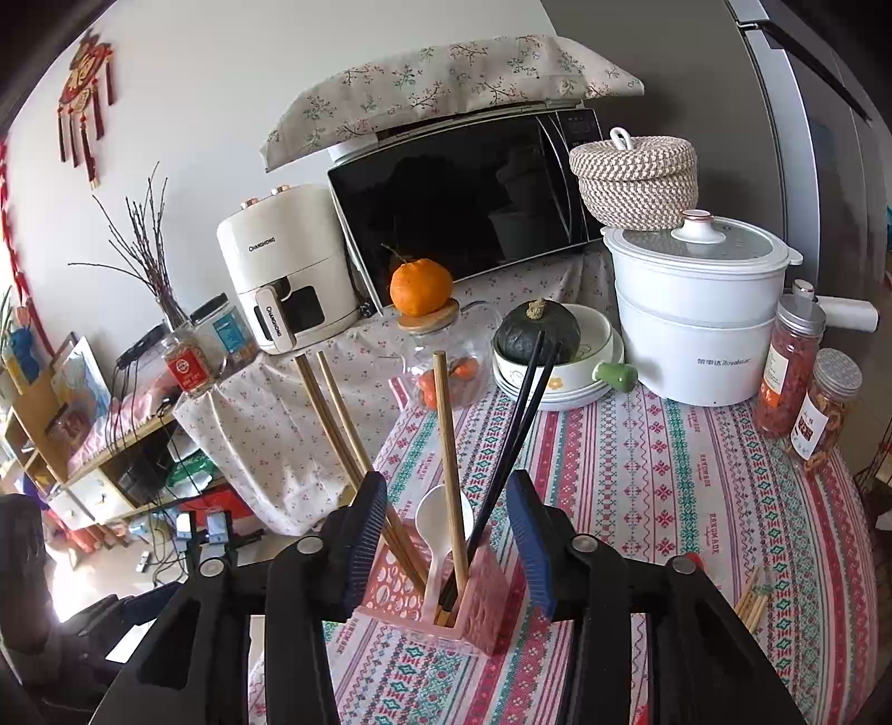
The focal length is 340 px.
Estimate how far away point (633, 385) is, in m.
0.32
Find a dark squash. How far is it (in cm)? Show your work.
Location: (515, 338)
Edges: (497, 331), (580, 331)
Size in pixels = 580 - 497 = 83 px
True size ≈ 9.9 cm
Distance from the camera = focal length * true size / size in pixels = 340 * 9.9 / 83 = 40.6 cm
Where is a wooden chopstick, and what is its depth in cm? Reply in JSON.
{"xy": [397, 527], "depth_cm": 21.8}
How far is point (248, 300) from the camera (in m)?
0.54
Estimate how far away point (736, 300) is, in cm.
21.9
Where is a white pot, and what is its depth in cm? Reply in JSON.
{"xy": [689, 363], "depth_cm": 28.7}
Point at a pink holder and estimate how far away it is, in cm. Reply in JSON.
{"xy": [391, 600], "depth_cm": 20.5}
